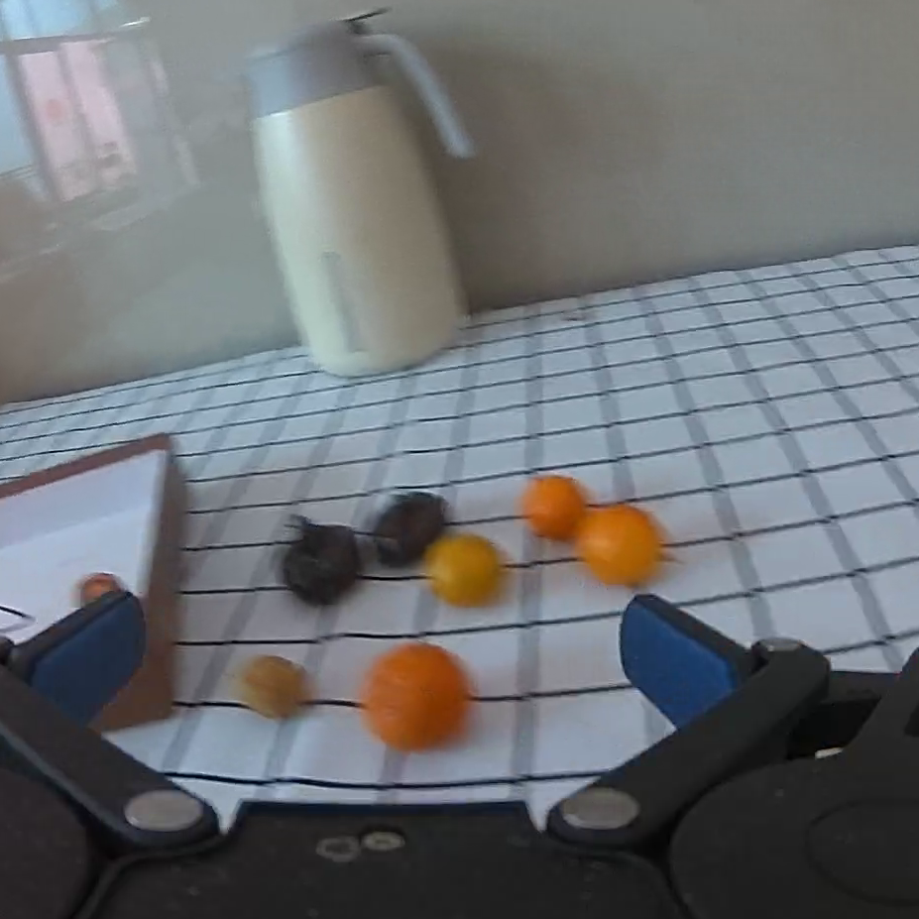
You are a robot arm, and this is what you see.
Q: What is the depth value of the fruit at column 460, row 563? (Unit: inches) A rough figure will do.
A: Approximately 12 in
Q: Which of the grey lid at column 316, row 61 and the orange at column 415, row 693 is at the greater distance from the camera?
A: The grey lid
